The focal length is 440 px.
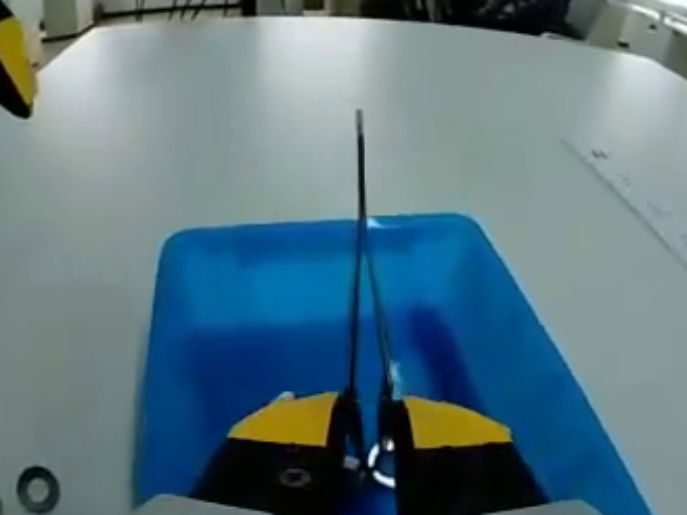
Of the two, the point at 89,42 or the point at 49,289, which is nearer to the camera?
the point at 49,289

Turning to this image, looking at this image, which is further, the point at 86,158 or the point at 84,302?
the point at 86,158

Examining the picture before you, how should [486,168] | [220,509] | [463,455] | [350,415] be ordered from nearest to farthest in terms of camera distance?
[220,509] → [463,455] → [350,415] → [486,168]

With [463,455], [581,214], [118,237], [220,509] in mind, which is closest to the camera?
[220,509]

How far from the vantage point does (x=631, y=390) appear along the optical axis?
16.8cm

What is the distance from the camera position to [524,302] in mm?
139

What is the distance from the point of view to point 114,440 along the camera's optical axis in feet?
0.467

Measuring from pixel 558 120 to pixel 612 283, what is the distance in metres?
0.245

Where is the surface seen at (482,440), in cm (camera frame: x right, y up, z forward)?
(2.9, -4.0, 8.5)

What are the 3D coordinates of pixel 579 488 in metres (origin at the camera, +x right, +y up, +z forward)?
(0.067, -0.071, 0.105)

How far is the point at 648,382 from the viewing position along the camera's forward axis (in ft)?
0.560

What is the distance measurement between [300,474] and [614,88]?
667 mm

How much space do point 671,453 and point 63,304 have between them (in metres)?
0.288

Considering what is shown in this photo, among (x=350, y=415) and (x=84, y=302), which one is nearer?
(x=350, y=415)

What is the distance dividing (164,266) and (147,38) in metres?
0.553

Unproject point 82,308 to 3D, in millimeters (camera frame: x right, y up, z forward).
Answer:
(-126, -28, 187)

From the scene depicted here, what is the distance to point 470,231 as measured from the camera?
6.69 inches

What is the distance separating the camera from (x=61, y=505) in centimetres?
11.8

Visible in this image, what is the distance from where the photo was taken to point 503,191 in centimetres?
28.8

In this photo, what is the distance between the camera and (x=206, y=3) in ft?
11.722

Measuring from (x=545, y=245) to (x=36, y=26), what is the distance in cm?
385.8

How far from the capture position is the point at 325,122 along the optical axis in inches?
13.73

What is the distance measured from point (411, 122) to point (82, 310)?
29.0 cm
